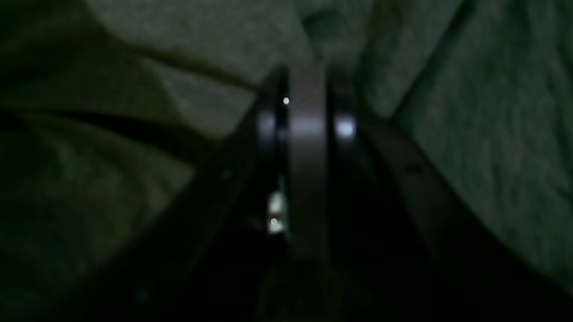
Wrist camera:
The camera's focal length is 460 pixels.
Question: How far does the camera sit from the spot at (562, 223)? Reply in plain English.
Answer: The camera is separated from the spot at (562, 223) by 11.1 centimeters.

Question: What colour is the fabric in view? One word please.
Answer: Green

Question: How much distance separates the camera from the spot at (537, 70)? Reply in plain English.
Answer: The spot at (537, 70) appears at a camera distance of 11.5 centimeters.

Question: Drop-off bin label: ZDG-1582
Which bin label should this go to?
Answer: It should go to the bin labelled ZDG-1582.

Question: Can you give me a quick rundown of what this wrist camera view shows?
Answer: It's a dark, blurry close-up dominated by wrinkled fabric with folds running across it. A black, roughly vertical shape with a few small bright glints sits in the middle, most likely part of the gripper. Not much else can be made out in this light.

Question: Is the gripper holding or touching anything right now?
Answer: Possibly the fabric, too dark to confirm

